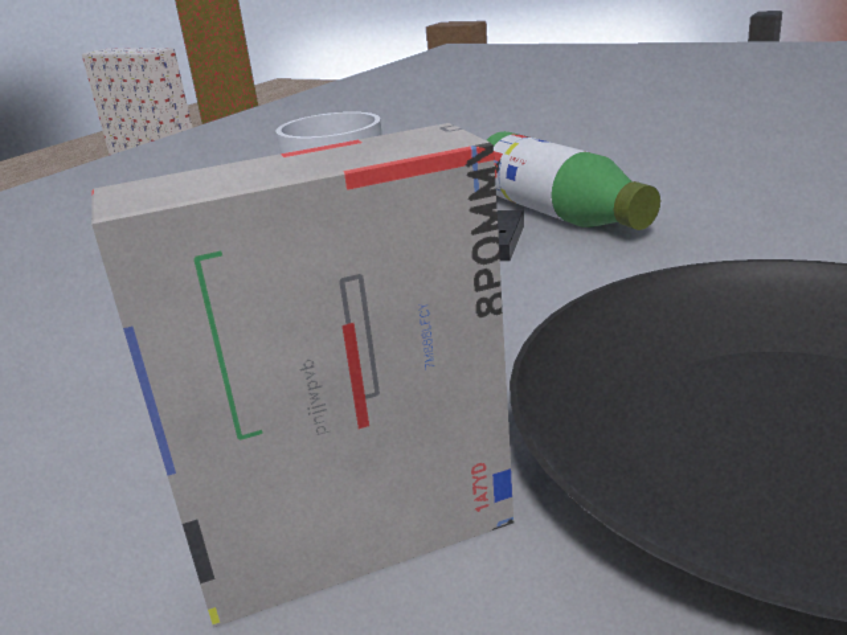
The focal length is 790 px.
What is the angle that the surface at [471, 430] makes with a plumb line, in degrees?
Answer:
0 degrees
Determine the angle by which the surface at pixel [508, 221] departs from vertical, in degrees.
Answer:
89 degrees
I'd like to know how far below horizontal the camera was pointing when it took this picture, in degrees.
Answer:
27 degrees
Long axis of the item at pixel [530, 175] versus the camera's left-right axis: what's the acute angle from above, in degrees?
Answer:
58 degrees
